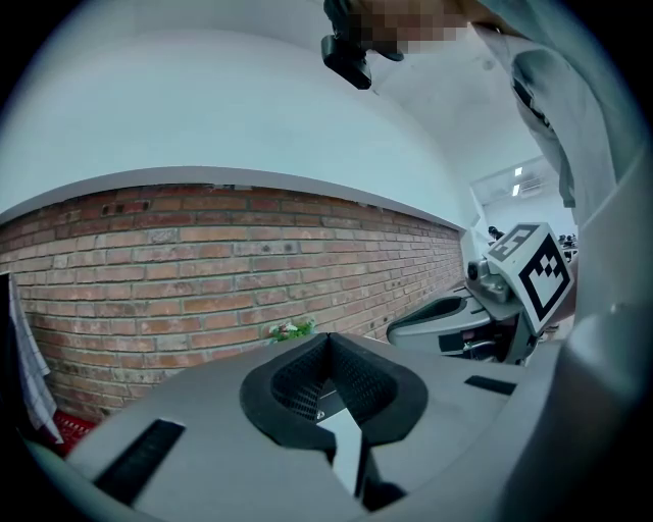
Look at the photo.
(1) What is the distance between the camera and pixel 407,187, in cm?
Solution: 91.7 centimetres
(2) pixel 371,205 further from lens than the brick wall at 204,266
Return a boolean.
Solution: True
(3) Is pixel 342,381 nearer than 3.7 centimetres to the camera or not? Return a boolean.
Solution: False
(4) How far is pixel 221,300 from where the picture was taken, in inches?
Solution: 17.8 inches
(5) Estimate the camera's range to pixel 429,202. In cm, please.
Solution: 108.4 centimetres
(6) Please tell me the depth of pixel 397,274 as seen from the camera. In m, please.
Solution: 0.934 metres
